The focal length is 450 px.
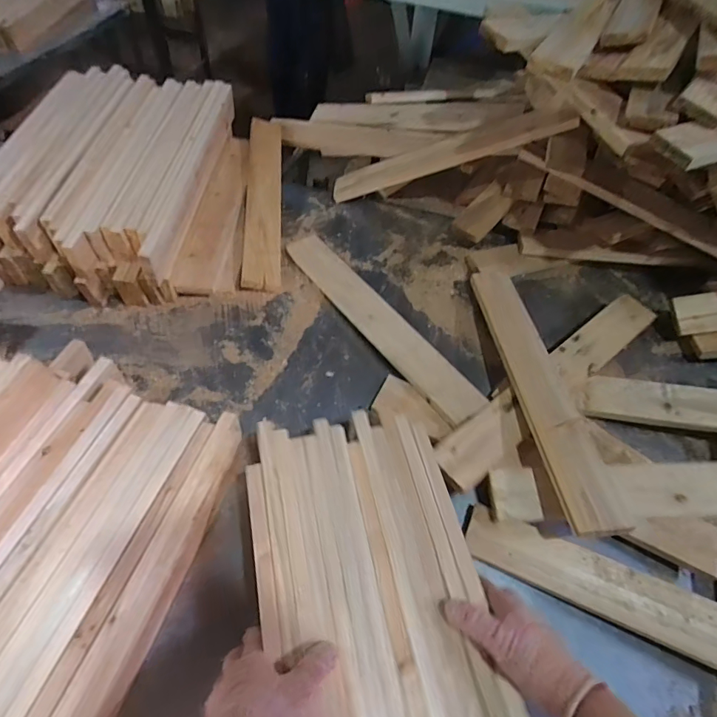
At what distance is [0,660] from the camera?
17.87 inches

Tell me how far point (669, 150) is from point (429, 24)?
2.037m

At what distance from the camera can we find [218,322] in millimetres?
819

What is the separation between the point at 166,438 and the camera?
1.973 feet

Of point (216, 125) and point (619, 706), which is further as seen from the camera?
point (216, 125)

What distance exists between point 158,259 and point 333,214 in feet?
1.365

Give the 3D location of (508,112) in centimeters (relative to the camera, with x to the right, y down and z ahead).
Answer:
(34.7, -57.0, 105.3)

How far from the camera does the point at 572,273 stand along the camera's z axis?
38.64 inches

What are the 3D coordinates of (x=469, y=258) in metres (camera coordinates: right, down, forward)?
(0.233, -0.212, 0.959)

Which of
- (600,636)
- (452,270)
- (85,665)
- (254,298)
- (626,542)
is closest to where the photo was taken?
(85,665)

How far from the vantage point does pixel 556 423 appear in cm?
65.7

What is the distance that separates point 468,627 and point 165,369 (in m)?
0.576

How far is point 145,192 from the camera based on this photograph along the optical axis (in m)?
0.808

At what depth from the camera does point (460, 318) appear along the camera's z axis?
2.887 feet

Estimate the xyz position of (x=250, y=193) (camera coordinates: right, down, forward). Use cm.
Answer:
(-23.1, -35.4, 97.3)

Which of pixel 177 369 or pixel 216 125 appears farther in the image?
pixel 216 125

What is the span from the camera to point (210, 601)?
558 millimetres

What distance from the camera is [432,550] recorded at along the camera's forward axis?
54.7 centimetres

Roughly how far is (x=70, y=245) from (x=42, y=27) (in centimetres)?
144.1

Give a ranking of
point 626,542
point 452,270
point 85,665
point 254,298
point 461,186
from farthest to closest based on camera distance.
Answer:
point 461,186 > point 452,270 > point 254,298 > point 626,542 > point 85,665

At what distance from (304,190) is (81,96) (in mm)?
500

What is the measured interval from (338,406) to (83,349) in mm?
398

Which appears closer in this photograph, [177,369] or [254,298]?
[177,369]
